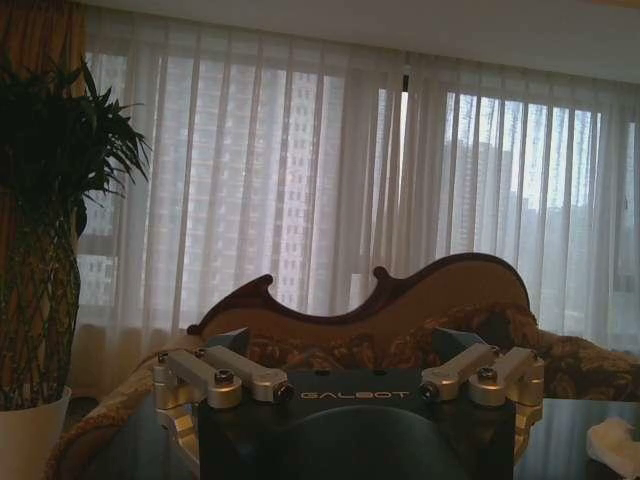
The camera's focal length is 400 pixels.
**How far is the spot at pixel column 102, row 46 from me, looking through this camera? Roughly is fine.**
~93 in

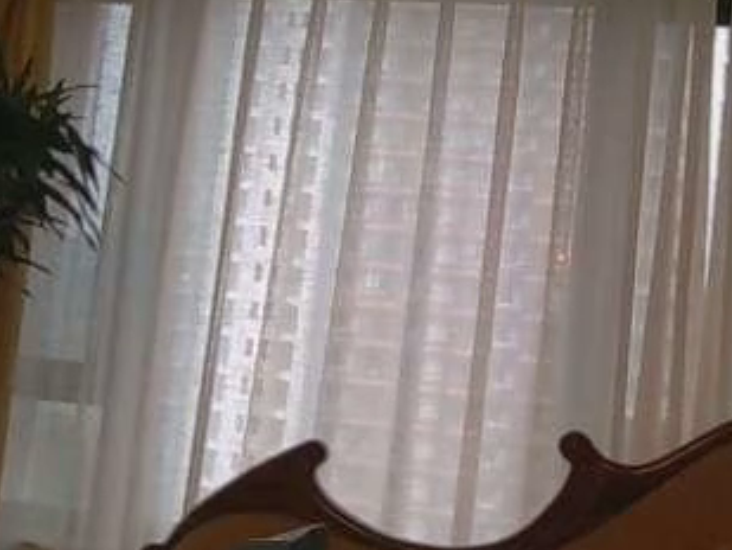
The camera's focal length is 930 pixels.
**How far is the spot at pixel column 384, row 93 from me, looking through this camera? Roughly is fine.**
~106 in

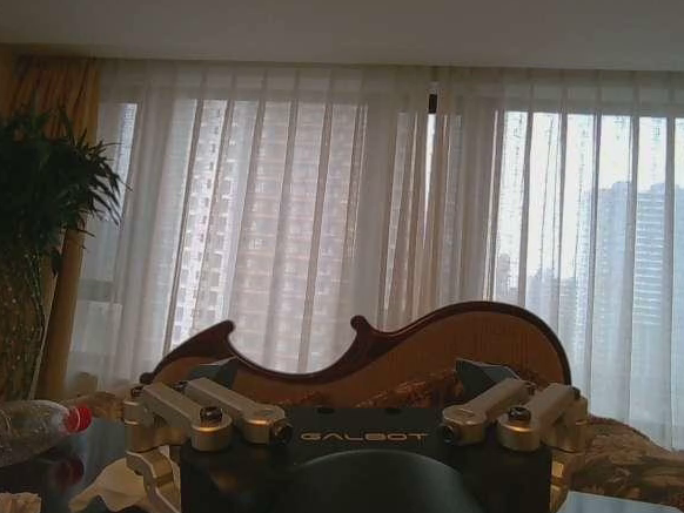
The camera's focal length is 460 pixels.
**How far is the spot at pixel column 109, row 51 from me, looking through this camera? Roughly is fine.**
~98 in

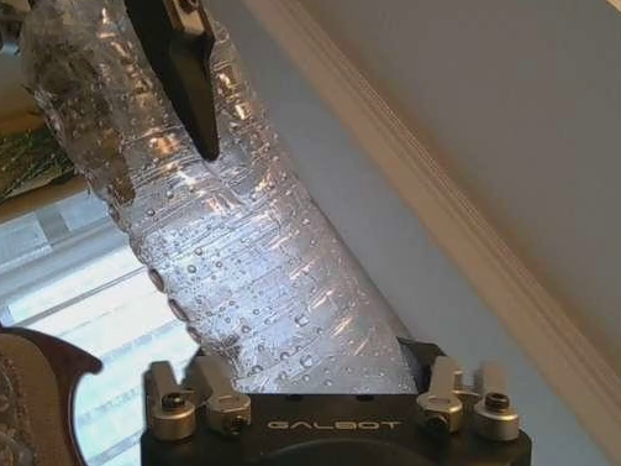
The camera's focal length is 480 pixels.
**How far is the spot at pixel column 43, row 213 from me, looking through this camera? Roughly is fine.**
~105 in

